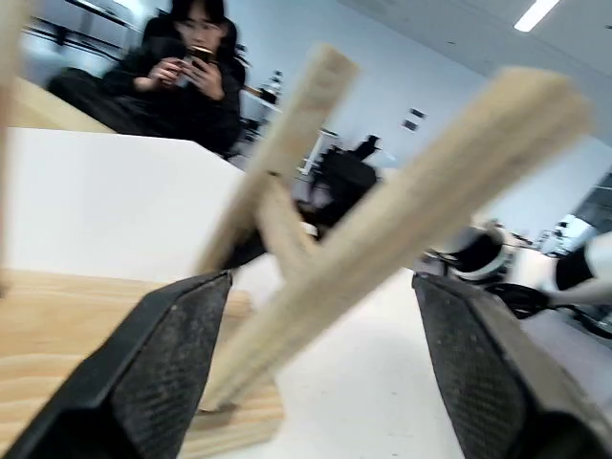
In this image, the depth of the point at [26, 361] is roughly 16 centimeters.
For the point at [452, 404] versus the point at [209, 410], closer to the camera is the point at [452, 404].
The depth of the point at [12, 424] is 13 centimeters.
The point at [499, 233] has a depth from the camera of 32 centimeters.
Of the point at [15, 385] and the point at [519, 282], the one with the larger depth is the point at [519, 282].
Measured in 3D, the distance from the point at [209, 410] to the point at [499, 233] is 33 centimeters.
